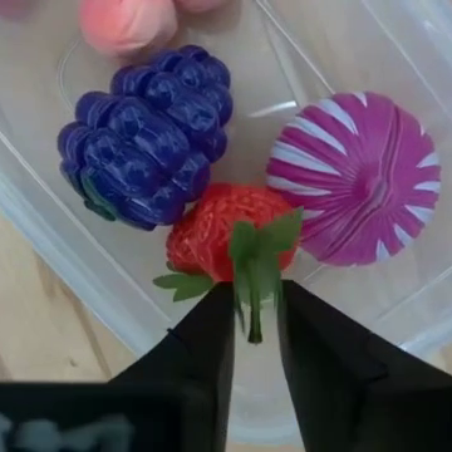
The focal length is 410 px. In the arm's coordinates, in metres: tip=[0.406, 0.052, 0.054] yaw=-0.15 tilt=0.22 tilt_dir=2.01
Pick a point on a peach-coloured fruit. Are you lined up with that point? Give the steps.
Peach-coloured fruit: at (127, 24)
Where the gripper would land: (255, 292)
Error right in the image ≈ -0.041 m
Error up in the image ≈ 0.077 m
Image right, in the arm's axes = (cos(yaw), sin(yaw)) = (cos(-0.15), sin(-0.15)) = (0.989, -0.149)
Image up, in the arm's axes = (-sin(yaw), cos(yaw)) = (0.149, 0.989)
Move = error right × image right + error up × image up = -0.041 × (0.989, -0.149) + 0.077 × (0.149, 0.989) = (-0.029, 0.082) m
Goal = tip + move = (0.406, 0.052) + (-0.029, 0.082) = (0.377, 0.134) m
Length of the move = √((-0.029)² + 0.082²) = 0.087 m
Lined up (within 0.02 m)? 0.087 ≥ 0.02, so no
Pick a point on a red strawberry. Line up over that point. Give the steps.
Red strawberry: at (216, 236)
Where the gripper would land: (255, 292)
Error right in the image ≈ -0.012 m
Error up in the image ≈ 0.013 m
Image right, in the arm's axes = (cos(yaw), sin(yaw)) = (cos(-0.15), sin(-0.15)) = (0.989, -0.149)
Image up, in the arm's axes = (-sin(yaw), cos(yaw)) = (0.149, 0.989)
Move = error right × image right + error up × image up = -0.012 × (0.989, -0.149) + 0.013 × (0.149, 0.989) = (-0.010, 0.015) m
Goal = tip + move = (0.406, 0.052) + (-0.010, 0.015) = (0.396, 0.067) m
Length of the move = √((-0.010)² + 0.015²) = 0.018 m
Lined up before the move (within 0.02 m)? 0.018 < 0.02, so yes
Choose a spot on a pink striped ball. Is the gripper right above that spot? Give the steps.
Pink striped ball: at (358, 177)
Where the gripper would land: (255, 292)
Error right in the image ≈ 0.028 m
Error up in the image ≈ 0.031 m
Image right, in the arm's axes = (cos(yaw), sin(yaw)) = (cos(-0.15), sin(-0.15)) = (0.989, -0.149)
Image up, in the arm's axes = (-sin(yaw), cos(yaw)) = (0.149, 0.989)
Move = error right × image right + error up × image up = 0.028 × (0.989, -0.149) + 0.031 × (0.149, 0.989) = (0.032, 0.026) m
Goal = tip + move = (0.406, 0.052) + (0.032, 0.026) = (0.438, 0.078) m
Length of the move = √(0.032² + 0.026²) = 0.041 m
Lined up (within 0.02 m)? 0.041 ≥ 0.02, so no
